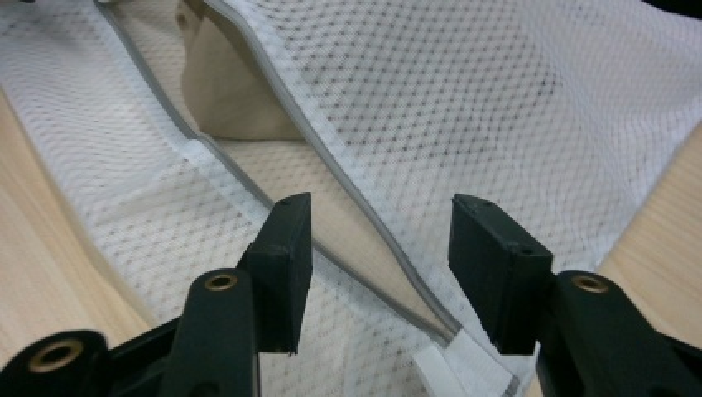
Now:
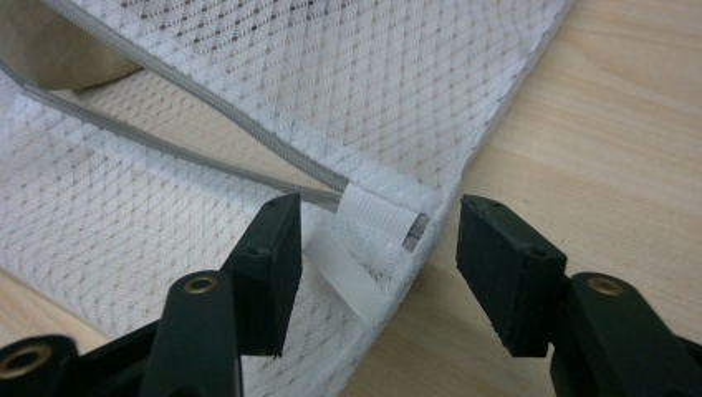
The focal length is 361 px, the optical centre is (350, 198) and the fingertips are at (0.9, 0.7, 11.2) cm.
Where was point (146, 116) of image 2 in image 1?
[273, 184]
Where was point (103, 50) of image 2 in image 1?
[261, 120]
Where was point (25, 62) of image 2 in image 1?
[205, 110]
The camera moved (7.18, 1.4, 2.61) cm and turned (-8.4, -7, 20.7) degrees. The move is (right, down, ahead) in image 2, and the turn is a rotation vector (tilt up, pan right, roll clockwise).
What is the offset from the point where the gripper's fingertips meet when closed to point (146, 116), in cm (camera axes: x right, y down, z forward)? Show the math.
Same point in image 1: (273, 184)
Lens distortion: small
Without the rotation = (273, 184) rotated by (8.4, 7, -20.7) degrees = (307, 152)
Parallax in x = 307 − 146 = 161 px
Pixels from centre = 307 − 350 = -43 px
Depth = (focal length × move right − pixels from centre × move ahead) ÷ parallax = (361 × 7.18 − (-43) × 2.61) ÷ 161 = (2591.98 − (-112.23)) ÷ 161 = 2704.21 ÷ 161 = 16.8 cm
Right of the camera = (x − centre x) × depth ÷ focal length = (146 − 350) × 16.8 ÷ 361 = -9.5 cm
Down from the camera = (y − centre y) × depth ÷ focal length = (116 − 198) × 16.8 ÷ 361 = -3.8 cm
From the fingertips = (right, down, depth) − fingertips = (-9.5, -3.8, 16.8) − (0.9, 0.7, 11.2) = (-10.4, -4.5, 5.6) cm
Between the fingers? no
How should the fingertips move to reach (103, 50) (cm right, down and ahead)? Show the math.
Same point in image 1: (261, 120)
Lens distortion: small
Without the rotation = (261, 120) rotated by (8.4, 7, -20.7) degrees = (272, 96)
Parallax in x = 272 − 103 = 169 px
Pixels from centre = 272 − 350 = -78 px
Depth = (focal length × move right − pixels from centre × move ahead) ÷ parallax = (361 × 7.18 − (-78) × 2.61) ÷ 169 = (2591.98 − (-203.58)) ÷ 169 = 2795.56 ÷ 169 = 16.5 cm
Right of the camera = (x − centre x) × depth ÷ focal length = (103 − 350) × 16.5 ÷ 361 = -11.3 cm
Down from the camera = (y − centre y) × depth ÷ focal length = (50 − 198) × 16.5 ÷ 361 = -6.8 cm
From the fingertips = (right, down, depth) − fingertips = (-11.3, -6.8, 16.5) − (0.9, 0.7, 11.2) = (-12.2, -7.5, 5.3) cm
Between the fingers? no
